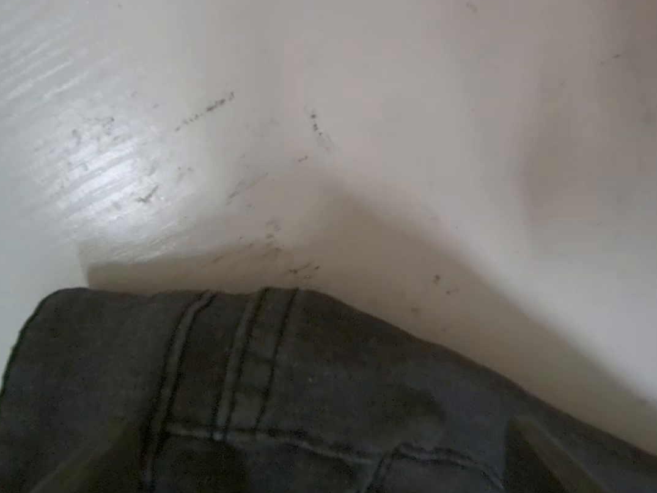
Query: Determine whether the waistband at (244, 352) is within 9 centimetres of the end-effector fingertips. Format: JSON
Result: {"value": true}
